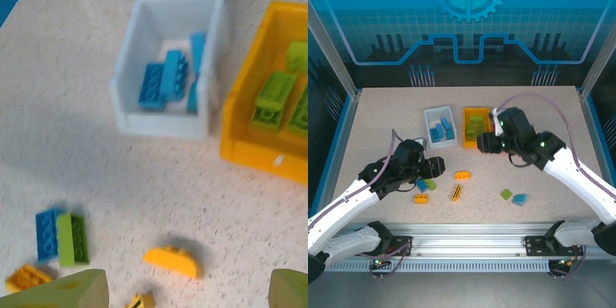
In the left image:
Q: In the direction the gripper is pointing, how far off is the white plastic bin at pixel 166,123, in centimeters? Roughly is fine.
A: 29 centimeters
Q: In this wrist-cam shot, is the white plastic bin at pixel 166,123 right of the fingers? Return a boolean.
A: False
